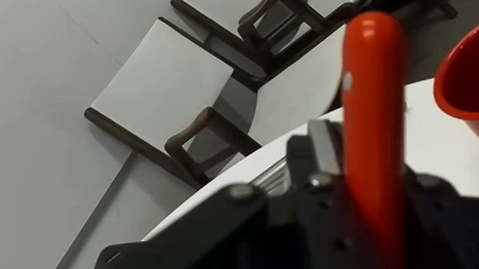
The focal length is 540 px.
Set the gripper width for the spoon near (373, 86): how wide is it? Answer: 0.013m
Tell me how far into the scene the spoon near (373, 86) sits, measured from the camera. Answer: 0.116m
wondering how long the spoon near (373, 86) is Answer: 0.048m
